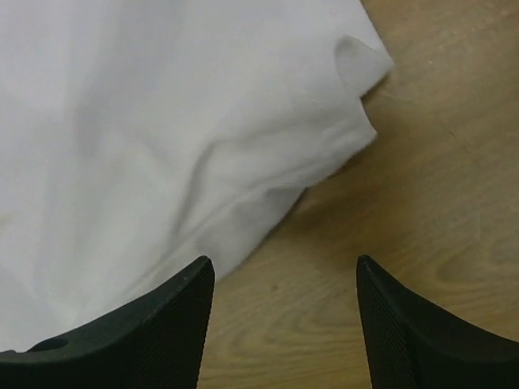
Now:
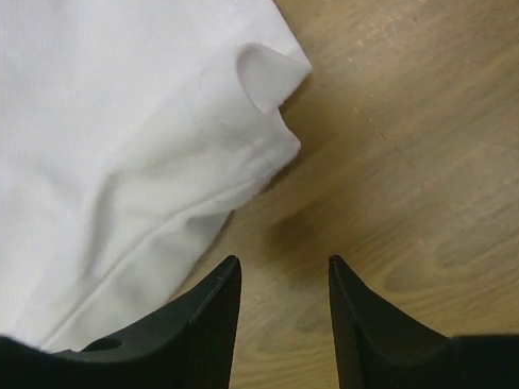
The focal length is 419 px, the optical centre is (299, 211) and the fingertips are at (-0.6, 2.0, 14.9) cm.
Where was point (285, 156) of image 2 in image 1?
[362, 141]
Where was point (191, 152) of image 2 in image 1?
[283, 128]
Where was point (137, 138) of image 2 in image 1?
[233, 115]
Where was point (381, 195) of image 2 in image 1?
[445, 188]
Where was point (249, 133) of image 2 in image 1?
[336, 114]
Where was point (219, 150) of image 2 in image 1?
[308, 127]
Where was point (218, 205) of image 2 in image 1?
[298, 179]
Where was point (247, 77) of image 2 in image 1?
[340, 65]
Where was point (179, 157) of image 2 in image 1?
[271, 132]
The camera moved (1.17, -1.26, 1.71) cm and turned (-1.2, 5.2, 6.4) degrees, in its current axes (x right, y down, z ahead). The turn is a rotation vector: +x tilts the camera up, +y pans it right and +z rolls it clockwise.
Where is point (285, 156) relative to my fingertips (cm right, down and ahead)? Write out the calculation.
Match in image 1: (362, 141)
Lens distortion: small
Corrected for the turn = (362, 141) rotated by (1.2, -5.2, -6.4) degrees = (315, 128)
Disparity in x = 315 - 285 = 30 px
Pixels from centre = 315 - 299 = 16 px
Depth = (focal length * move right - pixels from centre * move ahead) / disparity = (419 * 1.17 - 16 * 1.71) / 30 = (490.23 - 27.36) / 30 = 462.87 / 30 = 15.4 cm
Right of the camera = (x - centre x) * depth / focal length = (285 - 299) * 15.4 / 419 = -0.5 cm
Down from the camera = (y - centre y) * depth / focal length = (156 - 211) * 15.4 / 419 = -2.0 cm
From the fingertips = (right, down, depth) - fingertips = (-0.5, -2.0, 15.4) - (-0.6, 2.0, 14.9) = (0.1, -4.0, 0.5) cm
Would the fingertips close on that exact spot? no
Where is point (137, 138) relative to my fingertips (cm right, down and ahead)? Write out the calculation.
Match in image 1: (233, 115)
Lens distortion: small
Corrected for the turn = (233, 115) rotated by (1.2, -5.2, -6.4) degrees = (182, 114)
Disparity in x = 182 - 137 = 45 px
Pixels from centre = 182 - 299 = -117 px
Depth = (focal length * move right - pixels from centre * move ahead) / disparity = (419 * 1.17 - (-117) * 1.71) / 45 = (490.23 - (-200.07)) / 45 = 690.3 / 45 = 15.3 cm
Right of the camera = (x - centre x) * depth / focal length = (137 - 299) * 15.3 / 419 = -5.9 cm
Down from the camera = (y - centre y) * depth / focal length = (138 - 211) * 15.3 / 419 = -2.7 cm
From the fingertips = (right, down, depth) - fingertips = (-5.9, -2.7, 15.3) - (-0.6, 2.0, 14.9) = (-5.3, -4.7, 0.4) cm
Would the fingertips close on that exact spot? no
